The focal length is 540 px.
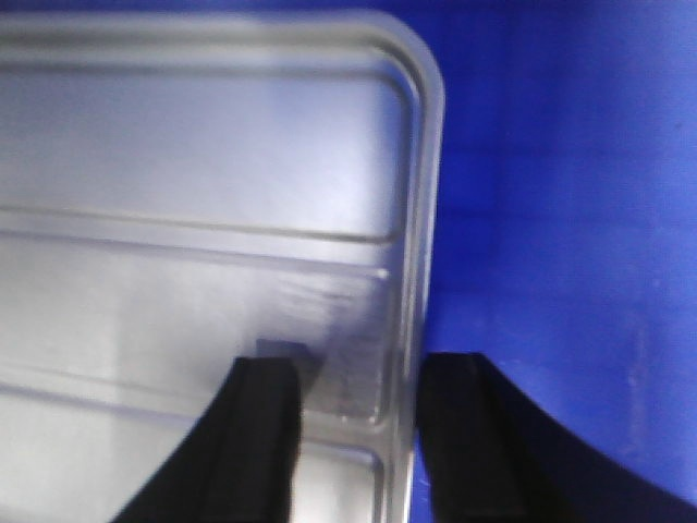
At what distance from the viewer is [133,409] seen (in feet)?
0.463

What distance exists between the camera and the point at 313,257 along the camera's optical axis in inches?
5.02

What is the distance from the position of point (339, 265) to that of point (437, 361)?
0.034 meters

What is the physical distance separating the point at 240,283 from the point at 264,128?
0.124ft

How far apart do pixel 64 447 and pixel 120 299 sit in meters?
0.046

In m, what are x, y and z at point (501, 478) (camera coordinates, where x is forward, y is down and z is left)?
(0.076, 0.033, -0.021)

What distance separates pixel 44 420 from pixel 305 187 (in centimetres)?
9.7

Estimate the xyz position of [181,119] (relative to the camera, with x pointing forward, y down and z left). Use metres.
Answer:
(0.128, -0.029, 0.040)

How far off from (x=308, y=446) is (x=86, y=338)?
6.4 centimetres

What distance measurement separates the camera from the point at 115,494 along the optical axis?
0.143 m

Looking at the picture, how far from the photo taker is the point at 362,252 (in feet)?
0.412

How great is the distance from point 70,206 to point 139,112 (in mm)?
30

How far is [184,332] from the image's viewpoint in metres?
0.136

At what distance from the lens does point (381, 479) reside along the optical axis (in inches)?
5.04

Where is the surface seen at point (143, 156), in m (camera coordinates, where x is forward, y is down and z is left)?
(0.130, -0.021, 0.049)

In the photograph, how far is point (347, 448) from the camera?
0.425 feet

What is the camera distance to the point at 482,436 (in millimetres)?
84

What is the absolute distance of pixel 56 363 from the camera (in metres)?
0.144
